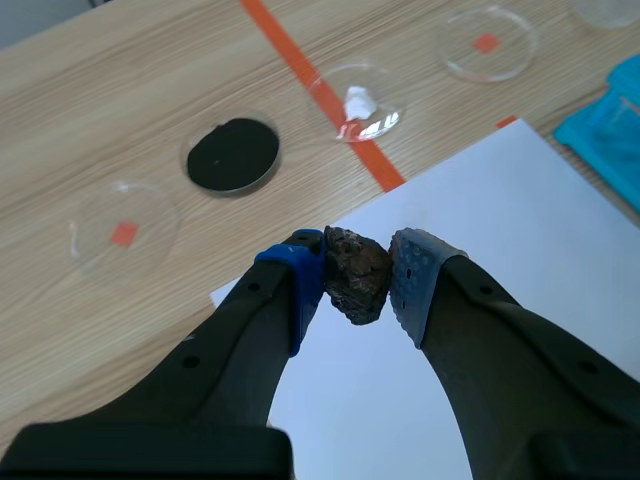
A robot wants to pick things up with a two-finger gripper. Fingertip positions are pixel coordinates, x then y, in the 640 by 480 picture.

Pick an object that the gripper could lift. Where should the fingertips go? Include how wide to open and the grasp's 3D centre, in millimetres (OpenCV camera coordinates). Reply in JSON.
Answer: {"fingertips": [[333, 108], [388, 105]], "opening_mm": 48, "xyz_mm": [33, -124, 346]}

